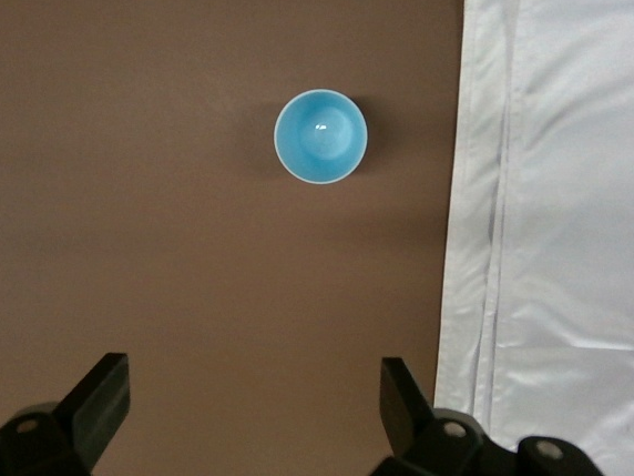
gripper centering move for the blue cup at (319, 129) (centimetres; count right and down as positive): [4.6, -12.3]
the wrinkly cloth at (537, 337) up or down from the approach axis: down
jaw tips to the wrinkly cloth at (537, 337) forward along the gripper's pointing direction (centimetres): 26.7
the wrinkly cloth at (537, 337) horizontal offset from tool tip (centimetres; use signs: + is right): 27.1
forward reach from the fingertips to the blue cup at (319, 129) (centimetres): 27.3
